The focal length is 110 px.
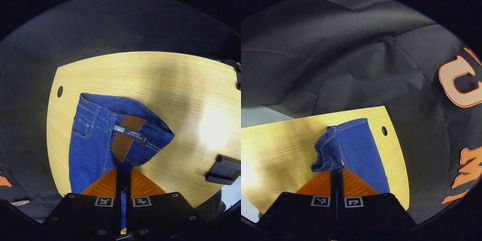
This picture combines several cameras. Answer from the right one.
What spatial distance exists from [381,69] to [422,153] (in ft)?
2.024

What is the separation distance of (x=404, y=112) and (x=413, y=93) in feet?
0.479

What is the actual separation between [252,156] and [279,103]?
0.844 meters

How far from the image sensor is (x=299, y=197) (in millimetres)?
51

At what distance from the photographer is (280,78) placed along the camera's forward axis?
464 millimetres

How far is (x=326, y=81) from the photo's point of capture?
25.55 inches

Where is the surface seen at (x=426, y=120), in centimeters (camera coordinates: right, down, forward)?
(36.4, -0.2, 51.5)

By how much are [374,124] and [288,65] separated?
0.567 metres

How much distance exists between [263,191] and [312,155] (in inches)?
6.63

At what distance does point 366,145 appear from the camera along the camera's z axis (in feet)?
1.334

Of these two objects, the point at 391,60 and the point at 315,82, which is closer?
the point at 391,60

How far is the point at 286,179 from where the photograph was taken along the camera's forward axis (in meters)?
0.159

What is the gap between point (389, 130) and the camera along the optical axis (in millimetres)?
624

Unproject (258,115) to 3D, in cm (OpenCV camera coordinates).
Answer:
(-96.1, -6.1, 66.3)

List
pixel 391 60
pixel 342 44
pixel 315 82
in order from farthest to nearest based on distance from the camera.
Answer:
pixel 315 82
pixel 391 60
pixel 342 44

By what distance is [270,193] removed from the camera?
11.1 centimetres

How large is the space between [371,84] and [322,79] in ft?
1.066

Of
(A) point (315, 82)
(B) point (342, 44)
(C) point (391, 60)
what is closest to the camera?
(B) point (342, 44)

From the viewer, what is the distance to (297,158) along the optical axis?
201mm

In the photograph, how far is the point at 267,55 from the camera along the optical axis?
0.827 feet

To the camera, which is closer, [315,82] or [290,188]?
[290,188]

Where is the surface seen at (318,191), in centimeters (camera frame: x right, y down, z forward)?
(-3.4, 7.2, 7.1)
